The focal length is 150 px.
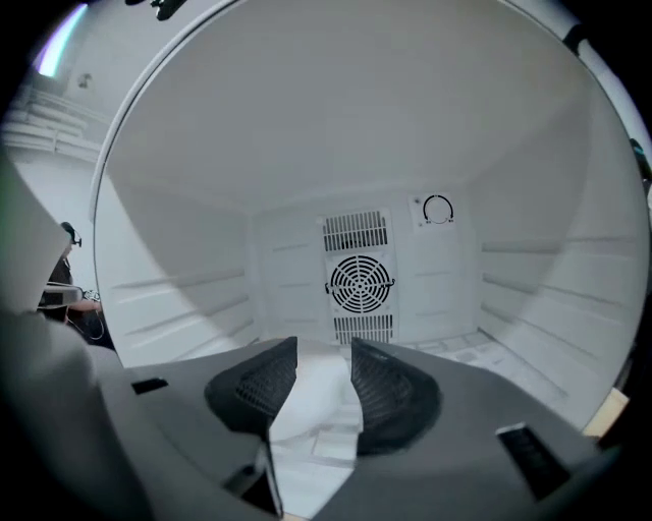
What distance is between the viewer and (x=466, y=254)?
0.565ft

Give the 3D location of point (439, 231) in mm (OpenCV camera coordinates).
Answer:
(157, -43, 181)

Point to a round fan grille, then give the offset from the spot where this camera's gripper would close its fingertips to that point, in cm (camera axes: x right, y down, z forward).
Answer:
(361, 283), offset (5.6, -2.5, 10.1)

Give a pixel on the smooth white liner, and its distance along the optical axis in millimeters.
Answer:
[183, 254], 133 millimeters

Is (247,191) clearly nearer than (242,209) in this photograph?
Yes

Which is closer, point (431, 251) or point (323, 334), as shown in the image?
point (431, 251)

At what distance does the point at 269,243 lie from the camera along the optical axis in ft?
0.78

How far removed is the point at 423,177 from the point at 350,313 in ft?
0.70

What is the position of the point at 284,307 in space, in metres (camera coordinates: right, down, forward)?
(-0.065, 0.072, 0.238)

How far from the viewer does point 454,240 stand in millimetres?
176

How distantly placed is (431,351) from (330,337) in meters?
0.16

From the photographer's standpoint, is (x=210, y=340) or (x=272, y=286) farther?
(x=272, y=286)

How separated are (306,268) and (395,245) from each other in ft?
0.43

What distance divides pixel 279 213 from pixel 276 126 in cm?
15.2

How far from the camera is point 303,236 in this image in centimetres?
22.5

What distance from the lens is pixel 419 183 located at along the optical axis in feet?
0.58

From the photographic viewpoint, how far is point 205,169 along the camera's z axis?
0.354 feet

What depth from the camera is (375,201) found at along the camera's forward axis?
0.650ft

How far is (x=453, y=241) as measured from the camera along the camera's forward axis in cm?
17.7
